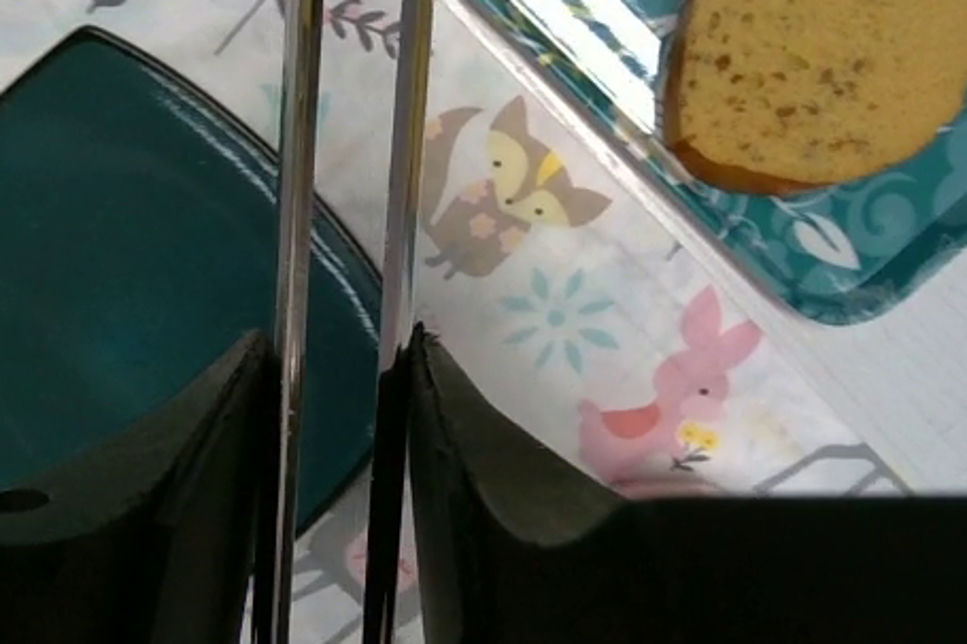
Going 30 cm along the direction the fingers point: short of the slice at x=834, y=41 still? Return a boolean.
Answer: False
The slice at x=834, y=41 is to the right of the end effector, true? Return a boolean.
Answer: True
